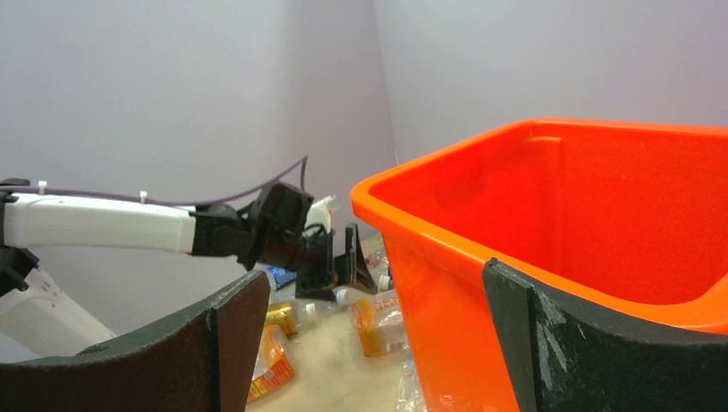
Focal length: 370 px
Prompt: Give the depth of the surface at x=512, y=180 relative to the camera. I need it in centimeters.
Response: approx. 48.5 cm

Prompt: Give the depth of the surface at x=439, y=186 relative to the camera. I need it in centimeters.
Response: approx. 42.8 cm

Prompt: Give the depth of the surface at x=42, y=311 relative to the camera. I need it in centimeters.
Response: approx. 41.8 cm

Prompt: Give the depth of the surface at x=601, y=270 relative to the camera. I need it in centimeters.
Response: approx. 45.8 cm

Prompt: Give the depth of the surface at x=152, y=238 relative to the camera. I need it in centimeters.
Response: approx. 44.5 cm

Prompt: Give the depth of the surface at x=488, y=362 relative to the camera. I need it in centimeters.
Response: approx. 28.3 cm

